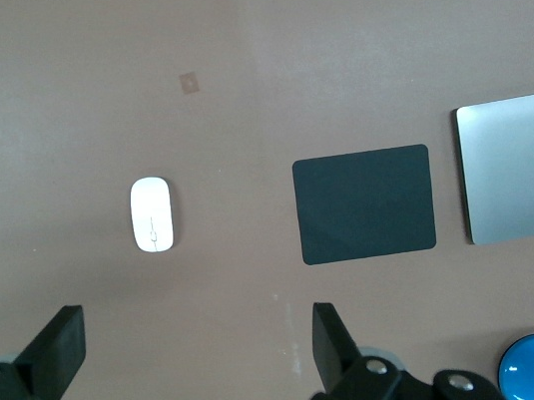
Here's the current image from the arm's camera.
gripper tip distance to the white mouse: 42.3 cm.
